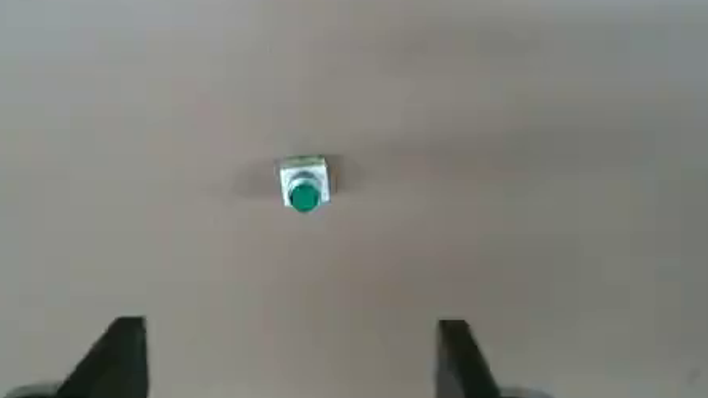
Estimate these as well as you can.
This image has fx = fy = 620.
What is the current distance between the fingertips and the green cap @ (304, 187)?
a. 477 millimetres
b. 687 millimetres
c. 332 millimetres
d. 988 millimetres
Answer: c
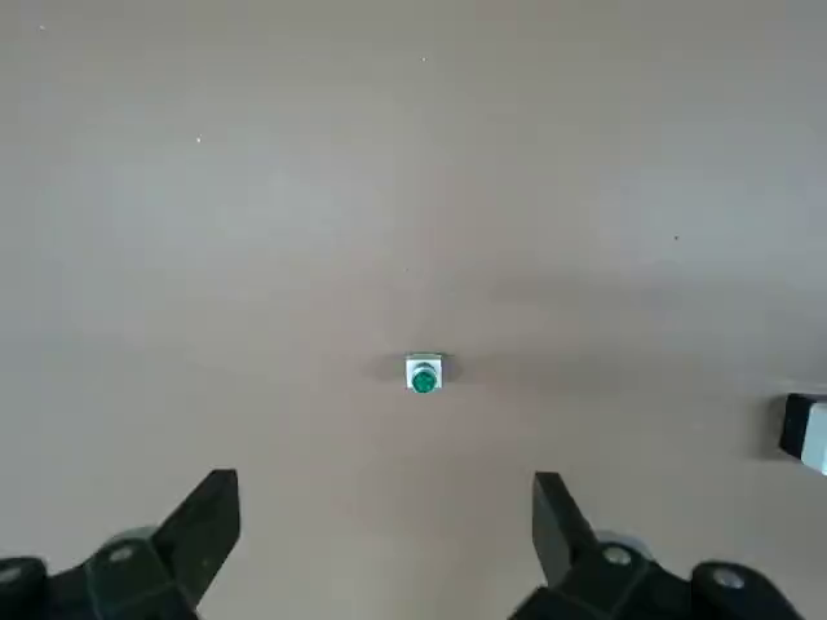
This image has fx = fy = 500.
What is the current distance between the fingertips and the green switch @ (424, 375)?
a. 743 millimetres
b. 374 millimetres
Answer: b
